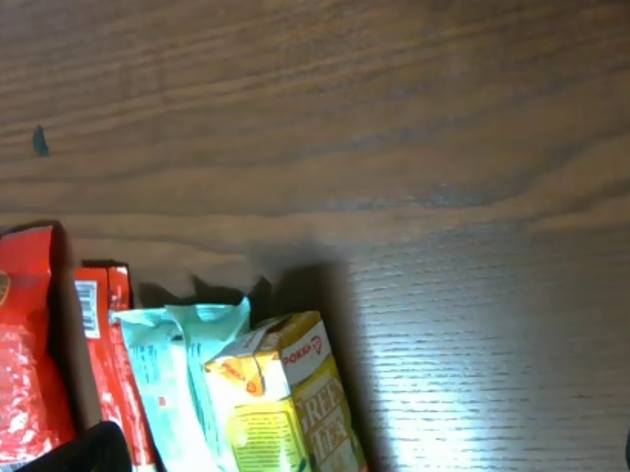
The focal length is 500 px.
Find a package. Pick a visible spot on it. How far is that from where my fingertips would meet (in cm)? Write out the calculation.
Where the fingertips would meet: pixel (363, 456), depth ≈ 9.5 cm
Package: pixel (272, 374), depth ≈ 20.8 cm
Forward = object depth - fingertip depth = 20.8 - 9.5 = 11.3 cm
Right of the fingertips ≈ -3.9 cm
Down from the fingertips ≈ 0.7 cm
Total distance = √(forward² + right² + down²) = √(11.3² + (-3.9)² + 0.7²) = 12.0 cm
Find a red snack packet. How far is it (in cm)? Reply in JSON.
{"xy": [101, 284], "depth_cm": 28.1}
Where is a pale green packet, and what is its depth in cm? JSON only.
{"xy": [177, 336], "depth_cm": 25.3}
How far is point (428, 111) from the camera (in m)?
0.219
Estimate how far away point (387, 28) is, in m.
0.215
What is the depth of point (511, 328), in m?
0.231
